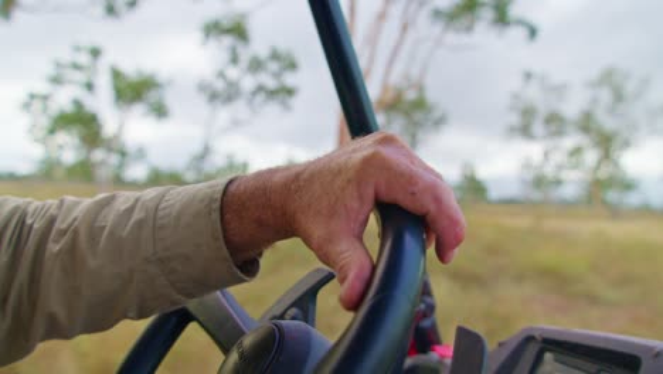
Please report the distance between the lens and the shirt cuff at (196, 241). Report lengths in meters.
Roughly 0.841 metres.
